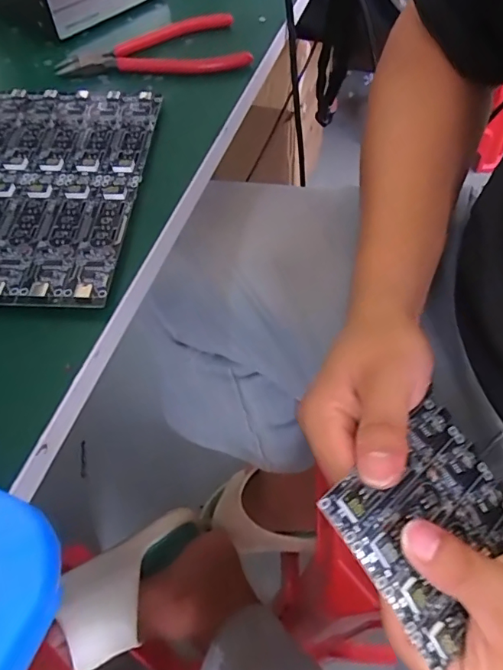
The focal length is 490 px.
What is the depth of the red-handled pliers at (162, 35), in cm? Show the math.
Edge pixels: (55, 70), (252, 57)
Real span across the view: about 16.4 cm
Span in the image = sqrt((252 - 55)^2 + (70 - 57)^2) = 197 px
Depth = focal length * real span / span in the image = 490 * 16.4 / 197 = 40.8 cm
